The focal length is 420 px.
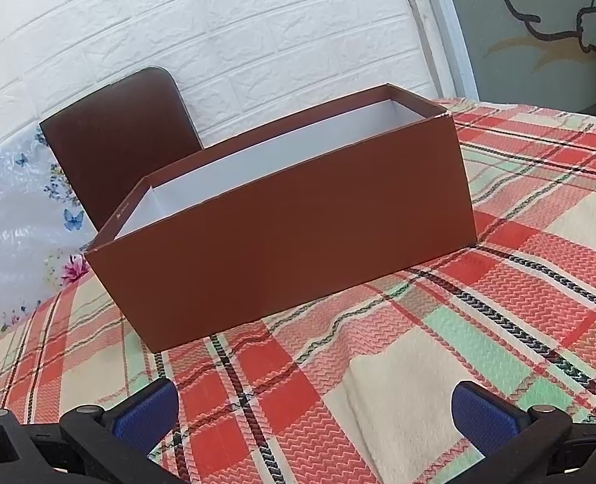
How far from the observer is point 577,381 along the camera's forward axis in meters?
0.14

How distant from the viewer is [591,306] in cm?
17.5

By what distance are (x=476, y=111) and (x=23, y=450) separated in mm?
590

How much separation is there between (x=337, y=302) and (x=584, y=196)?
8.07 inches

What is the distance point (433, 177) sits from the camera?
0.842 ft

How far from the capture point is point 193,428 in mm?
221

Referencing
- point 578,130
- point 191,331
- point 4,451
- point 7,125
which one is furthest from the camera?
point 7,125

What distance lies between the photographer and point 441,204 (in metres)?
0.27

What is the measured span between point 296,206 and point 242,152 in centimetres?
17.5

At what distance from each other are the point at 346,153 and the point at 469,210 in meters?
0.10

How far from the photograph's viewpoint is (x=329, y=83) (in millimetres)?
662

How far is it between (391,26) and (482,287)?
2.014ft

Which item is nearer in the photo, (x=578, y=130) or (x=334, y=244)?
(x=334, y=244)

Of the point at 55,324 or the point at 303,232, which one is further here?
the point at 55,324

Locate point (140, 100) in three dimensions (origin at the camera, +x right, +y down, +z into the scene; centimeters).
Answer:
(-22.3, -20.4, 54.3)

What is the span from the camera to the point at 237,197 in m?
0.25

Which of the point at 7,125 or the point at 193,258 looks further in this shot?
the point at 7,125

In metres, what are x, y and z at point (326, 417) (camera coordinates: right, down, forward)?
(0.014, 0.085, 0.192)

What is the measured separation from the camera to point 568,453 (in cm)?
7.0

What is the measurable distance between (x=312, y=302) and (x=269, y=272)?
0.04 metres

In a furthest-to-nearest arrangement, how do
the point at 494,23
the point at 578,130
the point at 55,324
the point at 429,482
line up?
the point at 494,23 → the point at 55,324 → the point at 578,130 → the point at 429,482

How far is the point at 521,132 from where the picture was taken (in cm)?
41.6

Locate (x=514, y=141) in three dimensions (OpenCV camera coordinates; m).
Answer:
(0.230, -0.114, 0.404)
